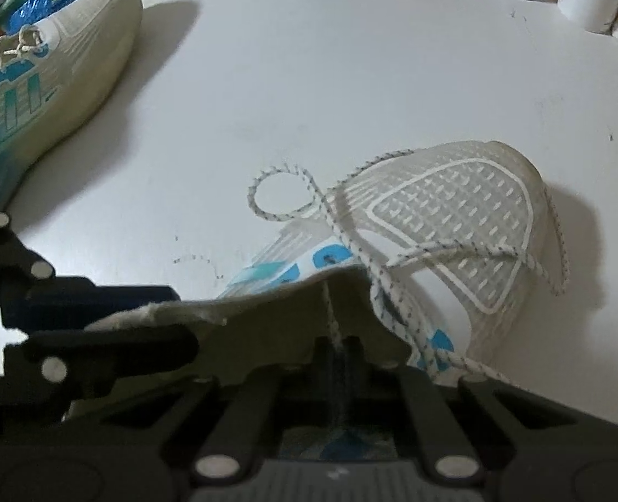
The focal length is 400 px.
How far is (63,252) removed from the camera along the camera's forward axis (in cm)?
25.6

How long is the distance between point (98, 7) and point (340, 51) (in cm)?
19.9

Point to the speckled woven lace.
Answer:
[333,317]

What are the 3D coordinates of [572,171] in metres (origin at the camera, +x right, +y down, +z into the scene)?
(0.151, -0.046, 0.198)

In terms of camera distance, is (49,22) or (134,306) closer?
(134,306)

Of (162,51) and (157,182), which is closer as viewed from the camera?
(157,182)

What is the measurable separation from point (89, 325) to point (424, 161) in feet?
0.457

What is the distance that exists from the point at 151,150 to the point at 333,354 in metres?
0.209

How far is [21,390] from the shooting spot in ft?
0.248

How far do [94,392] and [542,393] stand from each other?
0.192 m

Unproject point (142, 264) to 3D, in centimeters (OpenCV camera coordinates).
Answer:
(-10.3, 0.8, 23.7)

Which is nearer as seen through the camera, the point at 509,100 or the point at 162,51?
the point at 509,100

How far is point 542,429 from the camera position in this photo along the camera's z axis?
0.061m

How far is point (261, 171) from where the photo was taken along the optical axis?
0.777ft

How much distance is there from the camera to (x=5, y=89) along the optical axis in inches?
8.81

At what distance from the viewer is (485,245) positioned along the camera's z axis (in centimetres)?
13.9

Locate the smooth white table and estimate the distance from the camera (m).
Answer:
[339, 82], 0.244 m

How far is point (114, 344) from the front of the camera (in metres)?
0.101

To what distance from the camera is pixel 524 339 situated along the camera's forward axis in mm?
181
